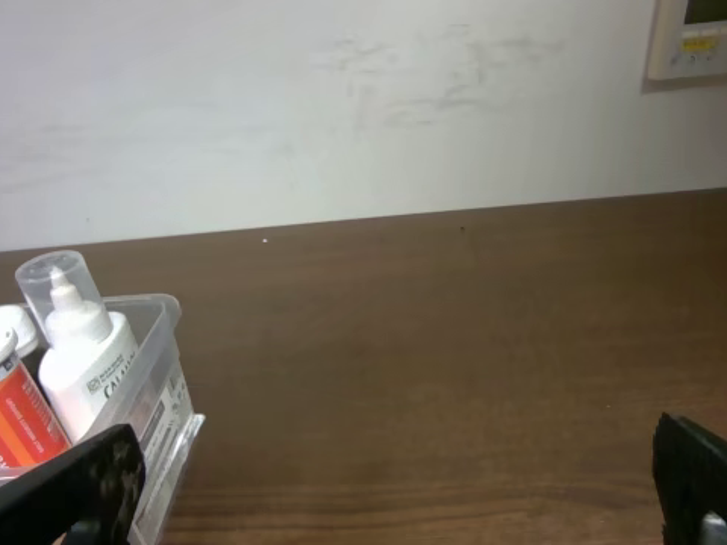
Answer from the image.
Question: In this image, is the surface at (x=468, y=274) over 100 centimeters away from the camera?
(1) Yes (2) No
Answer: 2

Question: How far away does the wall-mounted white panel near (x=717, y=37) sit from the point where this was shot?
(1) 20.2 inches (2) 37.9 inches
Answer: 1

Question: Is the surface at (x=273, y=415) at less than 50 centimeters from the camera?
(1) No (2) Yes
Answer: 2

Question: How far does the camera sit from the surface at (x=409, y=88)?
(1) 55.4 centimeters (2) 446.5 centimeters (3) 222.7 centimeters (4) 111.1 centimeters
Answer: 1

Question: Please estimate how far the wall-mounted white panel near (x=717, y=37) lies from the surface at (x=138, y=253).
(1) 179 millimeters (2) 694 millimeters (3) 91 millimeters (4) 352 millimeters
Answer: 2

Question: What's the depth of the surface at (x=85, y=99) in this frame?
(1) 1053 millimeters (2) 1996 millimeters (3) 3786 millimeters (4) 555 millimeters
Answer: 4

